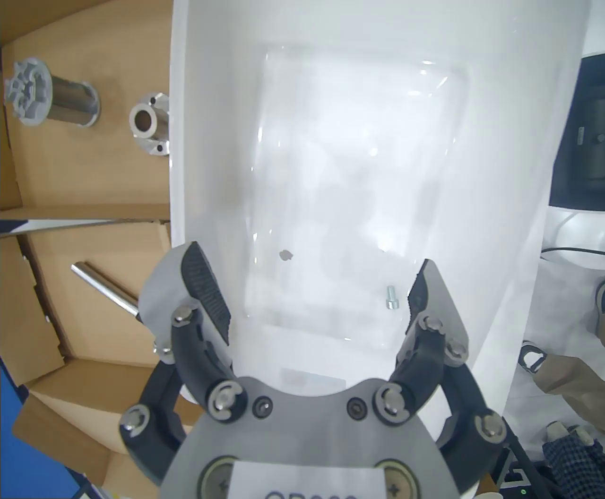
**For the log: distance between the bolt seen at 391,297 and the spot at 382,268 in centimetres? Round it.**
About 3 cm.

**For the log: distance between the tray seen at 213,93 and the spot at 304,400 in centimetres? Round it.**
About 18 cm.

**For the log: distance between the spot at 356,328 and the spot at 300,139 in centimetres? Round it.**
About 20 cm.

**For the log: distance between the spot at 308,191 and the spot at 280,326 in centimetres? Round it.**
About 15 cm.

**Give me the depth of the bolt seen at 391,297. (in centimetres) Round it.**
About 23 cm.

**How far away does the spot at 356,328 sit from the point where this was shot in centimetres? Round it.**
About 24 cm.

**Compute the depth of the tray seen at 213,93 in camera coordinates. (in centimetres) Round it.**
About 15 cm.

